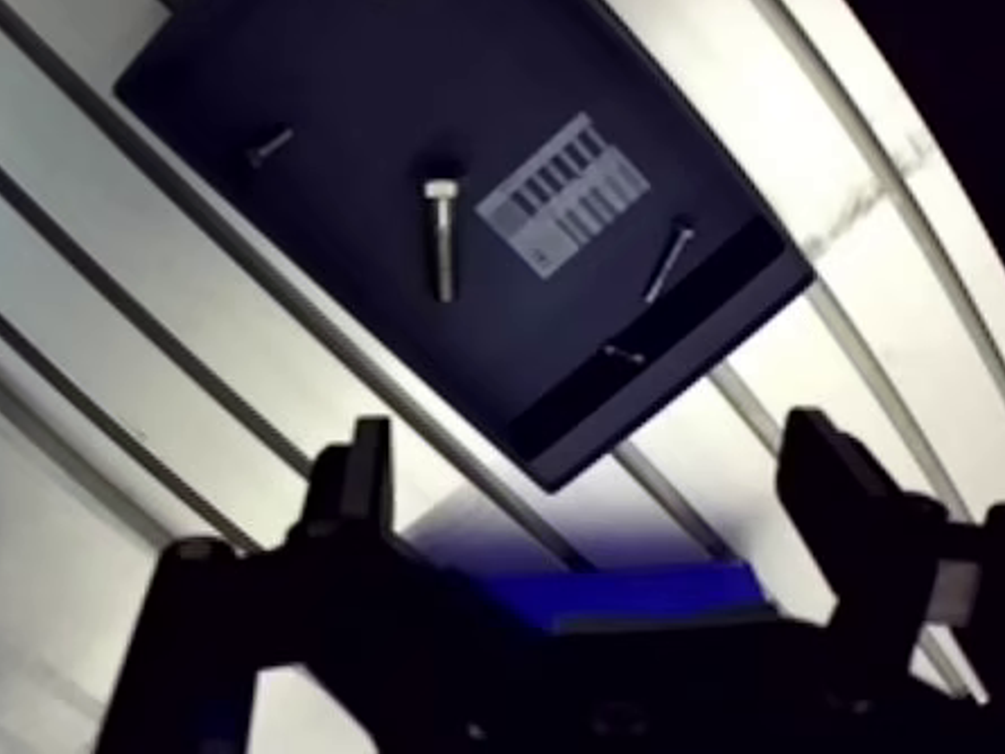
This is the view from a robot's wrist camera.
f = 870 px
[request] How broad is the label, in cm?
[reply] 5
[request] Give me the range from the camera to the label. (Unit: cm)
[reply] 29
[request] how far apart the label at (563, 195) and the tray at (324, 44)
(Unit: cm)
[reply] 10
